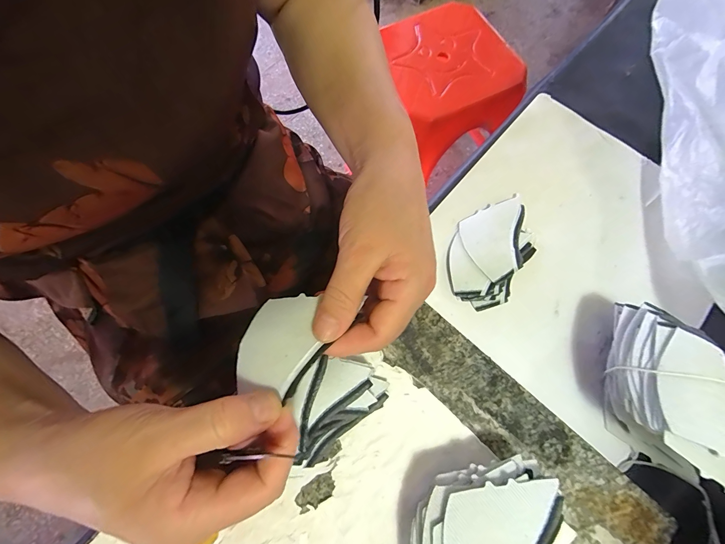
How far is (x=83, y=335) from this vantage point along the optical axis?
1.383ft

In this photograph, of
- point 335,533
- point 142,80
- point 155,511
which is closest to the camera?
point 155,511

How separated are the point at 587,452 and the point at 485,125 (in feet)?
2.291

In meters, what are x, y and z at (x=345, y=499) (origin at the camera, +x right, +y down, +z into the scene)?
(-0.012, 0.169, 0.245)

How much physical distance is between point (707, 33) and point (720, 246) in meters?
0.263

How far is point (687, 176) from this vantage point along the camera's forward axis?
0.301m

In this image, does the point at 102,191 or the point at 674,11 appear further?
the point at 674,11

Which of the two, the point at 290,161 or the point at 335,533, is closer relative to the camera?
the point at 335,533

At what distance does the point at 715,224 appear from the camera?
0.916 ft

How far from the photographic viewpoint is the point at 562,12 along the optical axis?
1.450 m

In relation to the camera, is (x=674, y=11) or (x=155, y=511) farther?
(x=674, y=11)

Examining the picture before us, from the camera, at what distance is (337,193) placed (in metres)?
0.486

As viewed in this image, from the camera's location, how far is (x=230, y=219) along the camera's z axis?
1.132 feet

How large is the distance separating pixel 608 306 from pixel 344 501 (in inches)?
11.38

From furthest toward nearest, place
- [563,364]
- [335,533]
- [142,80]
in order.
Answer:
[563,364] > [335,533] > [142,80]

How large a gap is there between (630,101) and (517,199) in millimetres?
200

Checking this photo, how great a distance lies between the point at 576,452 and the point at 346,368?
184 mm

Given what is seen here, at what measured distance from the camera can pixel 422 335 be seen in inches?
11.03

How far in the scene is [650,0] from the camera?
0.407 metres

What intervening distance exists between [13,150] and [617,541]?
1.408 feet

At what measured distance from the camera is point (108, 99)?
0.562 ft

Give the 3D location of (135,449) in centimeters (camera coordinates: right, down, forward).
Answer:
(-10.3, 8.1, 15.0)

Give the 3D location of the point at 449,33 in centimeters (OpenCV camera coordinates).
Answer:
(20.0, -54.9, 75.7)
